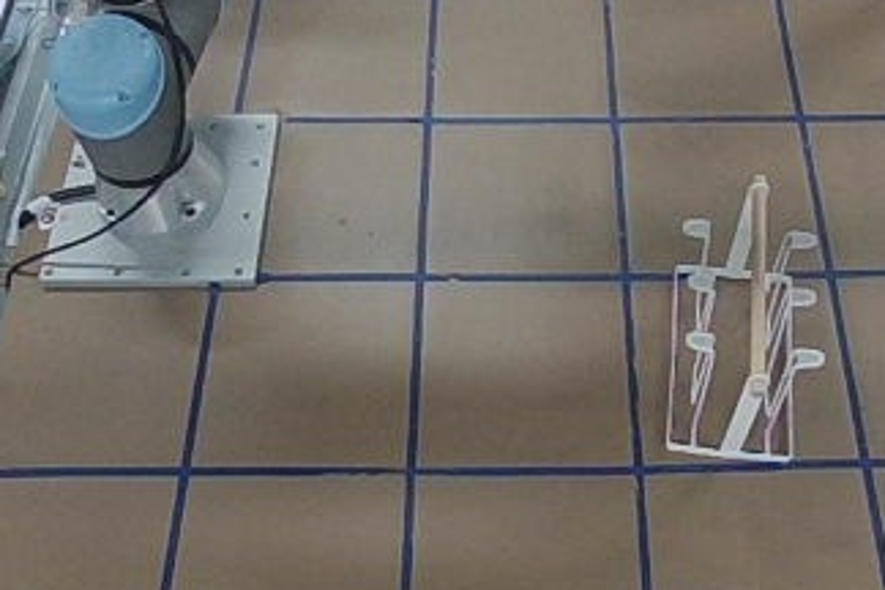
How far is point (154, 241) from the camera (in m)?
1.183
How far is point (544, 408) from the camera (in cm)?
109.9
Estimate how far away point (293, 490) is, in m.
1.052
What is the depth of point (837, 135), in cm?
127.7
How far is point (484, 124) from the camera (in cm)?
129.5
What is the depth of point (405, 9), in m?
1.397
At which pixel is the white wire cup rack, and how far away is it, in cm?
(730, 367), 112.1 cm
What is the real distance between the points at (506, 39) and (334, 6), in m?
0.246
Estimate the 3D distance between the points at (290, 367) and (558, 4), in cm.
64.4
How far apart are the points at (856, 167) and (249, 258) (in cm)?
75.0
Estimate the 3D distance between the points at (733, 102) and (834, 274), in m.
0.280
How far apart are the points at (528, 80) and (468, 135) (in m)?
0.122
